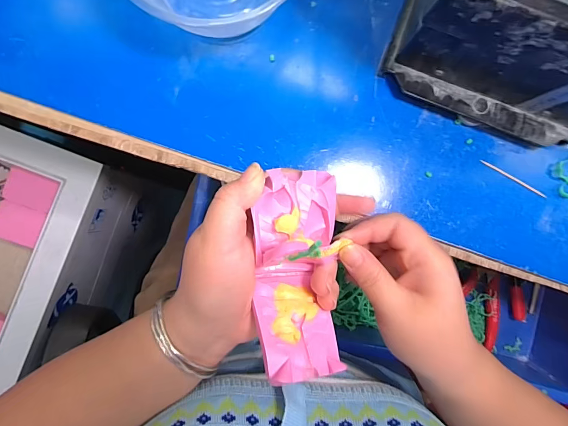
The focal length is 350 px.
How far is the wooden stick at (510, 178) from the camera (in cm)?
28.2
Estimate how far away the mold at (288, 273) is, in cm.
20.7
